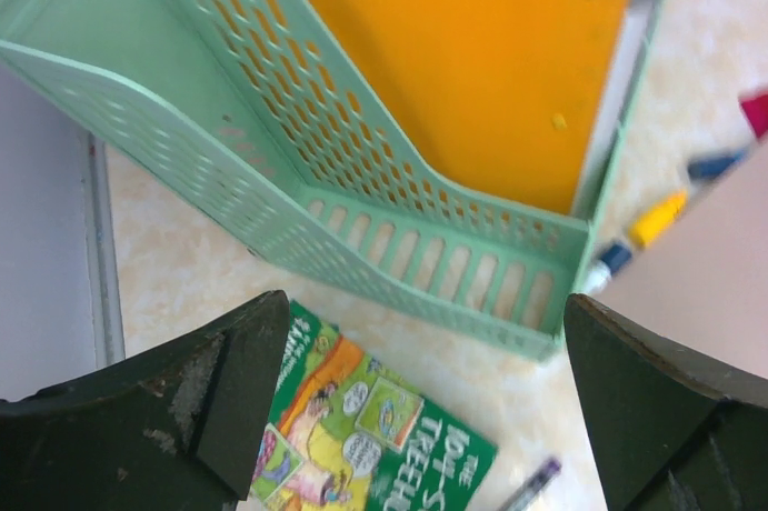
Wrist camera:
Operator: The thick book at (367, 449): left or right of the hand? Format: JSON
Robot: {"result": "left"}
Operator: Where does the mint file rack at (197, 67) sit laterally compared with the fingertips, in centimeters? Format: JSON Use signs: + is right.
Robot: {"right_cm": -14}
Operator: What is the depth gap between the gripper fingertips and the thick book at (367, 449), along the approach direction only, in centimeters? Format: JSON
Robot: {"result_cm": 3}
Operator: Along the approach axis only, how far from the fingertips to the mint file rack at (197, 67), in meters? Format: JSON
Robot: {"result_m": 0.18}
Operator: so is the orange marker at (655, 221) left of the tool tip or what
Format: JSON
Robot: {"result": false}
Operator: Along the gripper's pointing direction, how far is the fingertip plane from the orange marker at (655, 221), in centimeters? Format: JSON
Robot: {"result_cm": 18}
